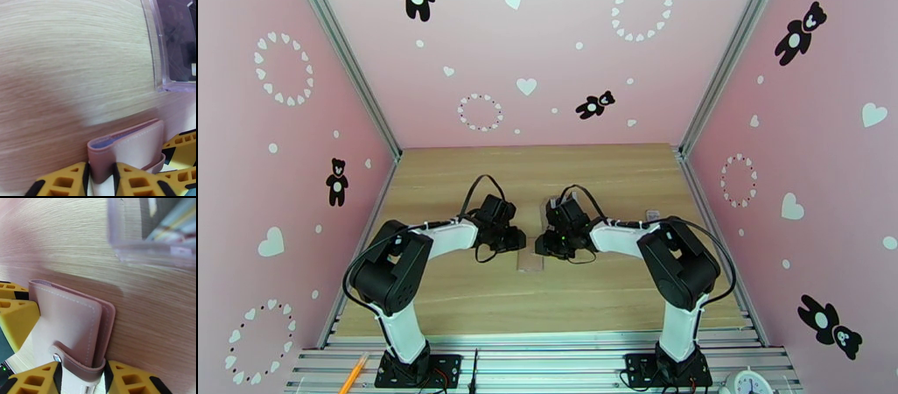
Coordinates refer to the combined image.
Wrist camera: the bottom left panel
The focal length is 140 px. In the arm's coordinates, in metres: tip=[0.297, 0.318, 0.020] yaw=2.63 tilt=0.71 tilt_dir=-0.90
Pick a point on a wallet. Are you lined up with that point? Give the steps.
Wallet: pixel (70, 320)
Spot straight below the gripper: (84, 366)
Offset right in the picture ≈ -0.011 m
Offset up in the picture ≈ 0.035 m
Picture right, in the arm's axes = (cos(yaw), sin(yaw)) = (cos(2.63), sin(2.63)) = (-0.872, 0.490)
Picture up, in the arm's axes = (-sin(yaw), cos(yaw)) = (-0.490, -0.872)
Move = offset right × picture right + offset up × picture up = -0.011 × (-0.872, 0.490) + 0.035 × (-0.490, -0.872) = (-0.008, -0.036) m
Goal = tip + move = (0.297, 0.318) + (-0.008, -0.036) = (0.289, 0.282) m
Distance to move = √((-0.008)² + (-0.036)²) = 0.037 m
Lined up (within 0.02 m)? 0.037 ≥ 0.02, so no
